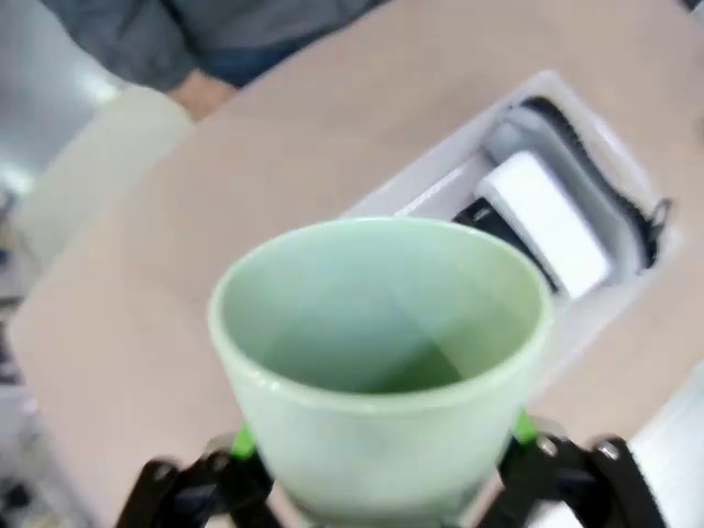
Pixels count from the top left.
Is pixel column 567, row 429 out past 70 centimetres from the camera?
no

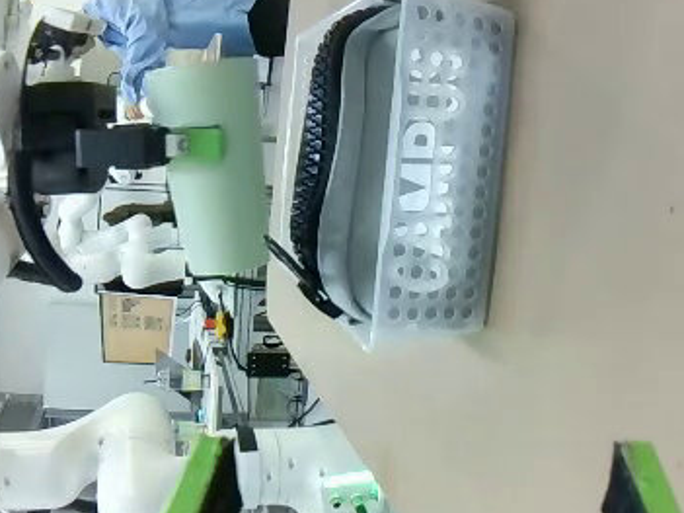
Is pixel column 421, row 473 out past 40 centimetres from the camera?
yes

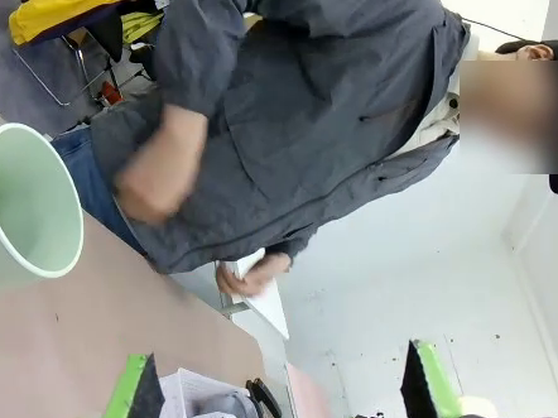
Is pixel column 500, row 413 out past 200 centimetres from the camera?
yes

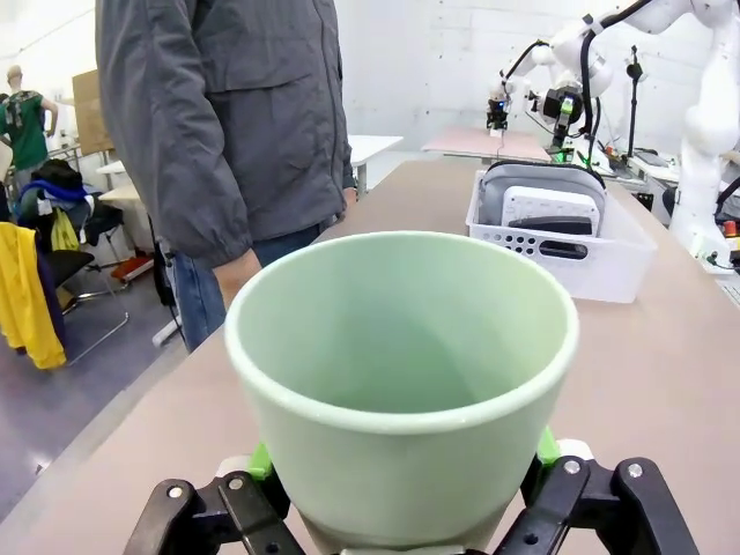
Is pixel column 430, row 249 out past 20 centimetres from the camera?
no

